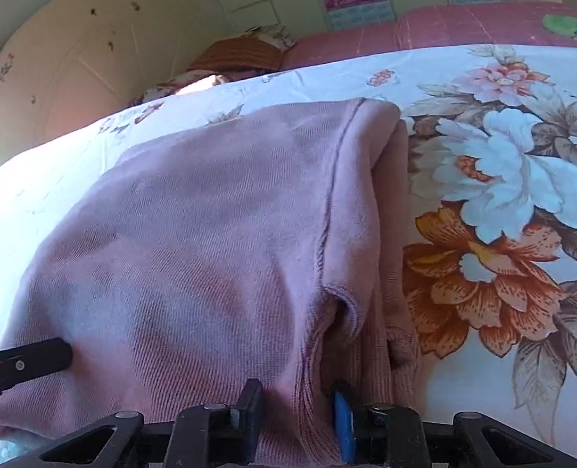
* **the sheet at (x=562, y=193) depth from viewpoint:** 199 mm
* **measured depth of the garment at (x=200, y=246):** 207 mm
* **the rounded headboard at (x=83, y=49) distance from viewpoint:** 1174 mm
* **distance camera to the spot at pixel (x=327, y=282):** 132 mm
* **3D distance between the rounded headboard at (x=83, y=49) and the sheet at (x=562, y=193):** 1465 mm
